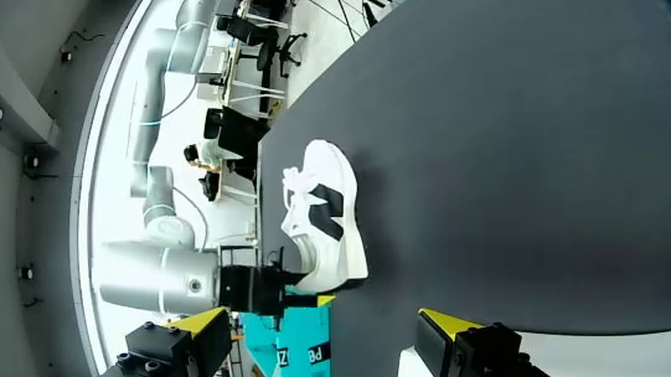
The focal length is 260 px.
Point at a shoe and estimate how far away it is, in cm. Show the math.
Pixel: (319, 223)
Edges: (283, 221), (353, 211)
Size in pixels = sqrt((353 - 283)^2 + (221 - 211)^2) = 71 px
Actual size: about 12.3 cm
Depth = focal length * actual size / size in pixels = 260 * 12.3 / 71 = 45.0 cm
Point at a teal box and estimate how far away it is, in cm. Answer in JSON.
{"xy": [292, 356], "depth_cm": 62.2}
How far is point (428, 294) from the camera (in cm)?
41.5
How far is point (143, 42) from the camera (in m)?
2.756
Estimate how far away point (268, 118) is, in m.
3.604
